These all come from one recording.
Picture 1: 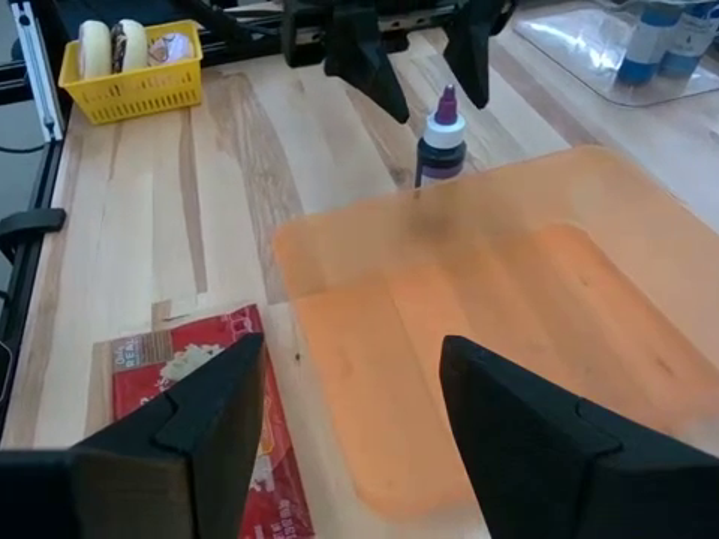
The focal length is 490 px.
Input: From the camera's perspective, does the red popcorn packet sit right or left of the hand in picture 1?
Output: left
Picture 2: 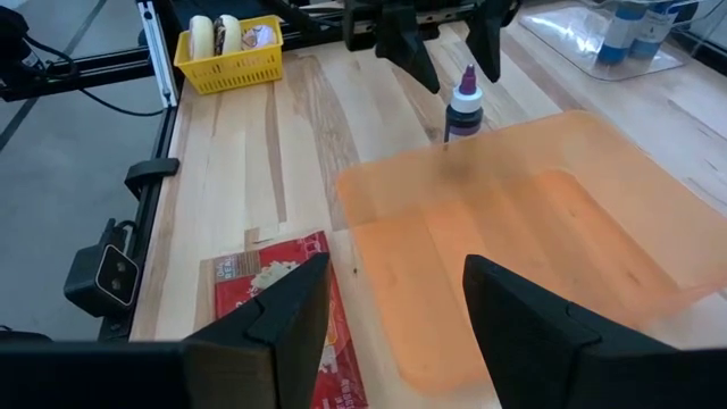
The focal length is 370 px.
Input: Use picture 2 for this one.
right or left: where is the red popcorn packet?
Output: left
